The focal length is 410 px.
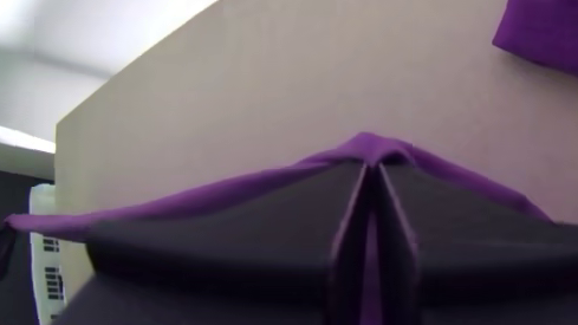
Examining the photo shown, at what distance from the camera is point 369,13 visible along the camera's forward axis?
0.818 ft

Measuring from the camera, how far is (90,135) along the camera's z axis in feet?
1.961

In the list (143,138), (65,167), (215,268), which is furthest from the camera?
(65,167)

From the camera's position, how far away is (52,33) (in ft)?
1.830

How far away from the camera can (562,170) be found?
0.554ft

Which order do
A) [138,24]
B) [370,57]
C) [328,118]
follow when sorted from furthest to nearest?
[138,24]
[328,118]
[370,57]

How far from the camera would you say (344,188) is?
76mm

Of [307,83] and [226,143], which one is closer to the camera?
[307,83]

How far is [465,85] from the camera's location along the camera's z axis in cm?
20.5

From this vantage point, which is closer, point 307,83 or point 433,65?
point 433,65

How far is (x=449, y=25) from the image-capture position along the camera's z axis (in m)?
0.210

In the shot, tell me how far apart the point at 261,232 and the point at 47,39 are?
2.244 ft

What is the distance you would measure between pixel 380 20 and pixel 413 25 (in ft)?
0.082

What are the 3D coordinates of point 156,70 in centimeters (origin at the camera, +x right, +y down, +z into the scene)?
(-15.6, -9.8, 44.6)

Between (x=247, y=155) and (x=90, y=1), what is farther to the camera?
(x=90, y=1)

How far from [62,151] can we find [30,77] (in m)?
0.162

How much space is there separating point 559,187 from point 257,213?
173mm

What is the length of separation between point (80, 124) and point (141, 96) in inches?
9.81

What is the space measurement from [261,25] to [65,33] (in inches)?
16.89

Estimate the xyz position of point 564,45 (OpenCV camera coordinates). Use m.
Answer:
(0.124, -0.048, 0.147)

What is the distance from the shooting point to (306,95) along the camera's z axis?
28.5 centimetres

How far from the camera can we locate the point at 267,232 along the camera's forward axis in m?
0.055

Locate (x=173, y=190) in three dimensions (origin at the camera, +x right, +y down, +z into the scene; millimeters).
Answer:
(-118, 33, 403)
